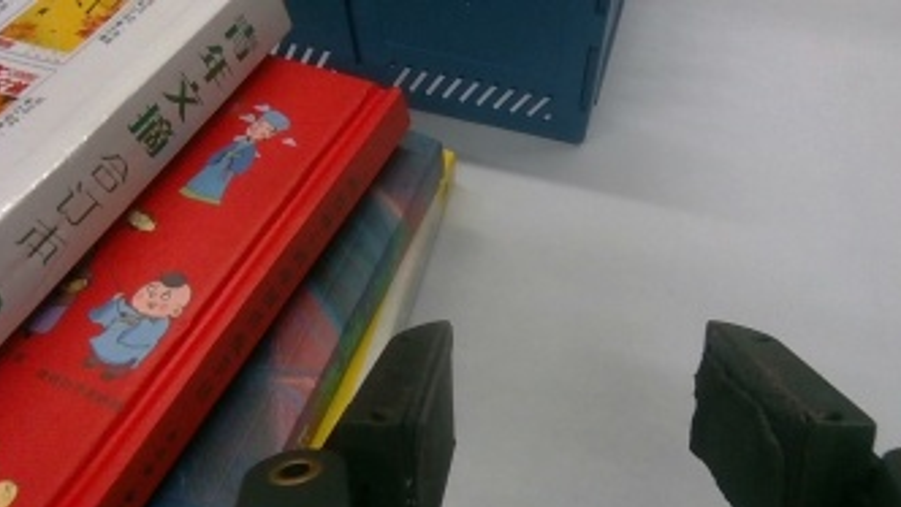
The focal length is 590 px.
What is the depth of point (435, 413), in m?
0.078
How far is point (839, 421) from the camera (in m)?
0.068
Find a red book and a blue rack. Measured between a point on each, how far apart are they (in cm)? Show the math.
Red book: pixel (82, 410), depth ≈ 10.9 cm
Blue rack: pixel (492, 61), depth ≈ 19.7 cm
Difference across the image ≈ 12.7 cm
Depth difference = 19.7 − 10.9 = 8.8 cm
Straight-line distance = √(difference across the image² + depth difference²) = √(12.7² + 8.8²) = 15.5 cm
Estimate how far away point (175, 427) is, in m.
0.113
